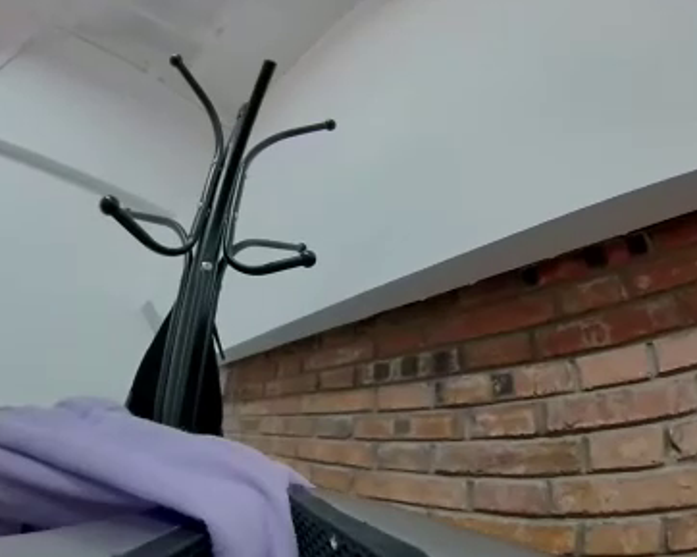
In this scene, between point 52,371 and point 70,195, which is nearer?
point 52,371

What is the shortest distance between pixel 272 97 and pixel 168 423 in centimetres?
176.5

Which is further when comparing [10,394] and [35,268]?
[35,268]

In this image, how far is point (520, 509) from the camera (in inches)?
12.94

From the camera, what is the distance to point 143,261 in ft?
3.514

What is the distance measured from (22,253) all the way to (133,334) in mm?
561

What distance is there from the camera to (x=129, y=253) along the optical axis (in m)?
1.032

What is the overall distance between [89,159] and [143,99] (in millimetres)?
584

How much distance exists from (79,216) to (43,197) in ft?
0.612

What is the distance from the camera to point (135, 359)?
893 mm

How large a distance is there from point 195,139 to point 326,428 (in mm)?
1683

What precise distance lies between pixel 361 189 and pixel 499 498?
62.1cm

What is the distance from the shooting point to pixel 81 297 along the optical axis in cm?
81.2

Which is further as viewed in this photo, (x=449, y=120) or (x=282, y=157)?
(x=282, y=157)

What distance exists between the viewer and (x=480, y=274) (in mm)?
490

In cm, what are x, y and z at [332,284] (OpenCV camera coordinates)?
(-3.2, 1.1, 59.2)

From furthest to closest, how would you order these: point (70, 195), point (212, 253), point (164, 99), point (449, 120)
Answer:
point (164, 99) → point (70, 195) → point (449, 120) → point (212, 253)

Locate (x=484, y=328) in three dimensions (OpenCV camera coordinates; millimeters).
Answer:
(241, 79, 509)

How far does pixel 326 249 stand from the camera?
2.126 ft

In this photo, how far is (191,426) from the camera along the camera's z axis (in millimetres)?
236

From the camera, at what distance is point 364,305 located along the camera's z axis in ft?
1.902

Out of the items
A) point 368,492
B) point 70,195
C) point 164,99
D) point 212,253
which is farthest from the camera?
point 164,99

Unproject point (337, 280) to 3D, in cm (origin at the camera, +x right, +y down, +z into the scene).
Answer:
(-2.0, 0.3, 58.6)
